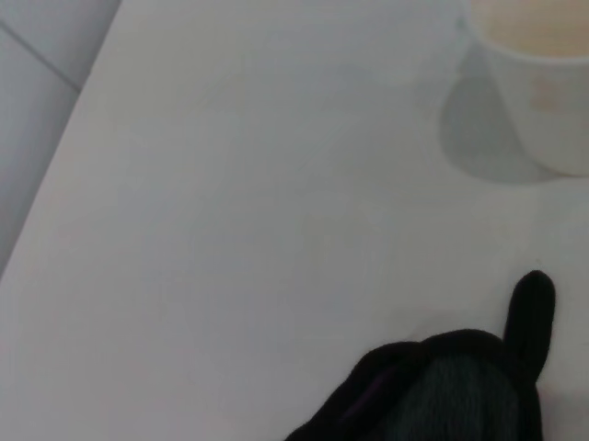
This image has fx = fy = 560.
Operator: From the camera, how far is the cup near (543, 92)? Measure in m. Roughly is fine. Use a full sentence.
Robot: From the lens, the cup near (543, 92) is about 0.18m away.
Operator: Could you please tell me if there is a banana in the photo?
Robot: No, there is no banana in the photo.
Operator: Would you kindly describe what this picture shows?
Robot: A slightly blurry view looks down on a plain white surface, with part of a pale cup at the upper right, a dark object with a rounded upright tip at the bottom, and light tiles or panels at the upper left.
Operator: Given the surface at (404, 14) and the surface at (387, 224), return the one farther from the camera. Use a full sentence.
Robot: Between the surface at (404, 14) and the surface at (387, 224), the more distant from the lens is the surface at (404, 14).
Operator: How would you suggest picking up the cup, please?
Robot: Please grip it gently around its sides and keep it upright, in case it is easily crushed or has something inside.
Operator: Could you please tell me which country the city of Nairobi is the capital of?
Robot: Nairobi is the capital of Kenya.
